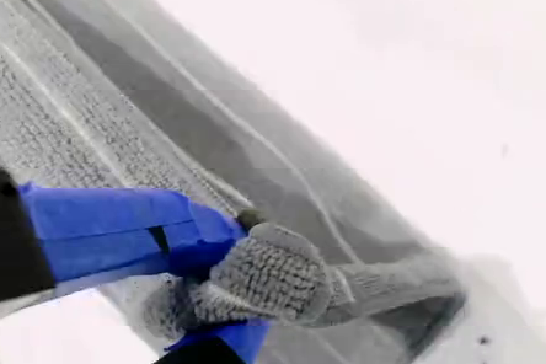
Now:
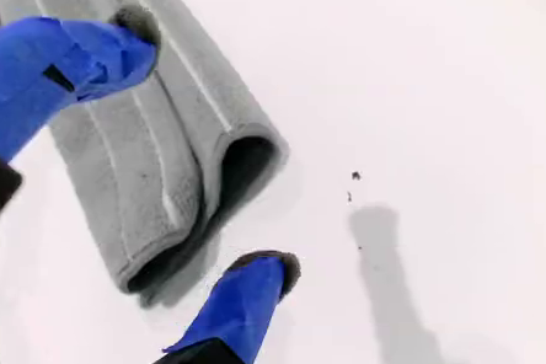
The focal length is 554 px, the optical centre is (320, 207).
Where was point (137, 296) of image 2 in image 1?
out of view
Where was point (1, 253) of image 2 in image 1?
out of view
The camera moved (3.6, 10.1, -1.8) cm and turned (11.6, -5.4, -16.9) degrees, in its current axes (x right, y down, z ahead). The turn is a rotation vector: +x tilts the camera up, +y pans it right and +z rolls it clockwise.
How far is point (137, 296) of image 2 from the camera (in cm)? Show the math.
In image 1: out of view, so can't triangulate
Depth by eye ≈ 29.6 cm
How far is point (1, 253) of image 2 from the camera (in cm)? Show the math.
In image 1: out of view, so can't triangulate
Depth by eye ≈ 39.6 cm
